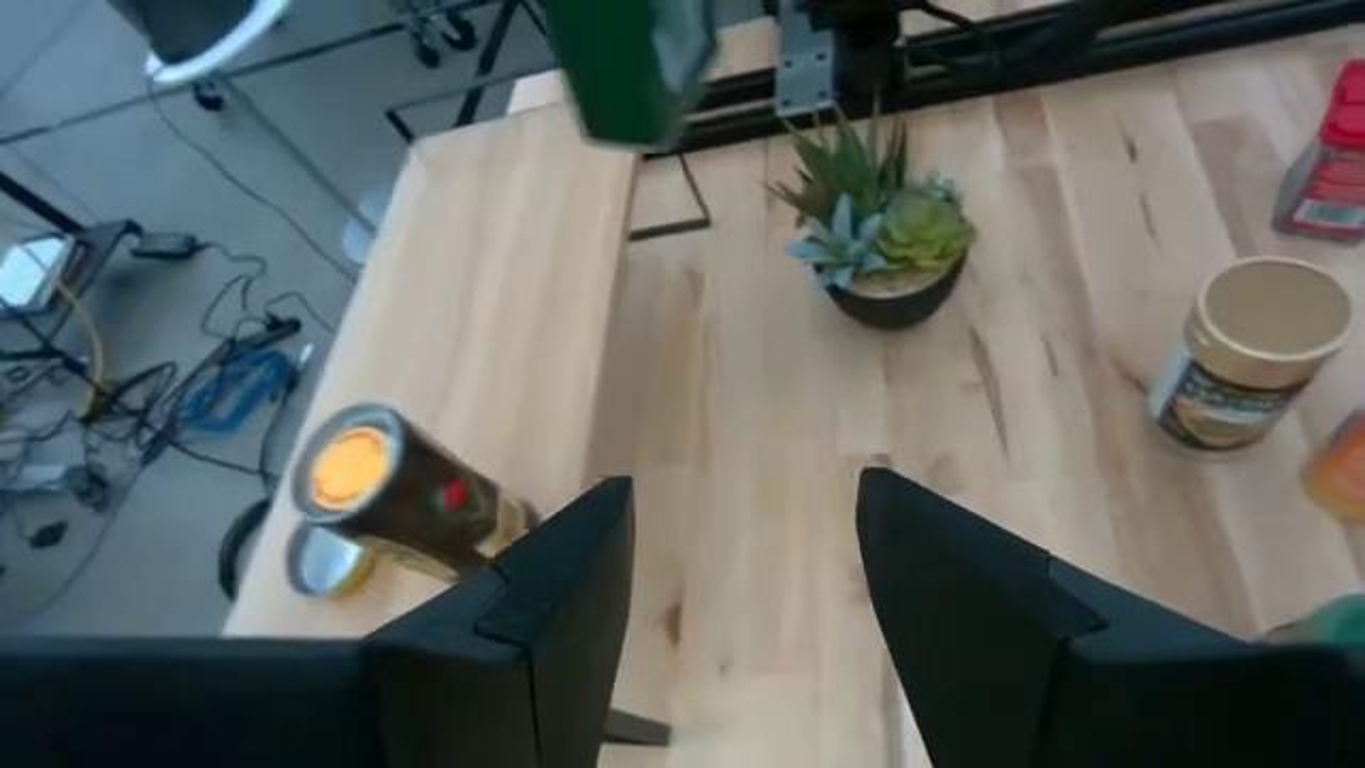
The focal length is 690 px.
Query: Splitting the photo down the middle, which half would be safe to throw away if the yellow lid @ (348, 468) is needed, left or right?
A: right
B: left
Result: A
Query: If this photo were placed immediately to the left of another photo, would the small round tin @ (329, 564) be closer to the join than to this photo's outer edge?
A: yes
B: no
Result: B
